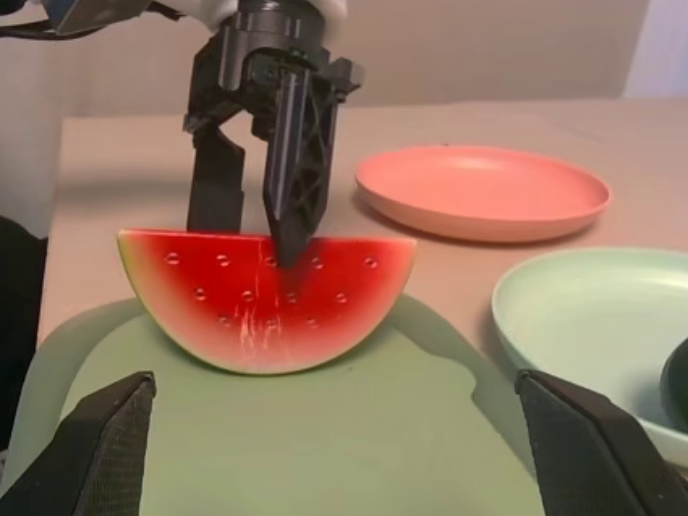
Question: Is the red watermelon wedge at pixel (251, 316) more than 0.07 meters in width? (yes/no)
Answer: no

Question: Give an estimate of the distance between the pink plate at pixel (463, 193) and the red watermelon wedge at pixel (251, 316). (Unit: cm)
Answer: Roughly 26.3 centimeters.

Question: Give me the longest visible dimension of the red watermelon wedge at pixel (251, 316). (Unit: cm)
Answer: Approximately 10.6 centimeters.

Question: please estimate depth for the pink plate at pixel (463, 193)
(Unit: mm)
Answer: Maybe 466 millimeters.

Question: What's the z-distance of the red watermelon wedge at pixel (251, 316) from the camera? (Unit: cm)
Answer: Looks like 27.1 centimeters.

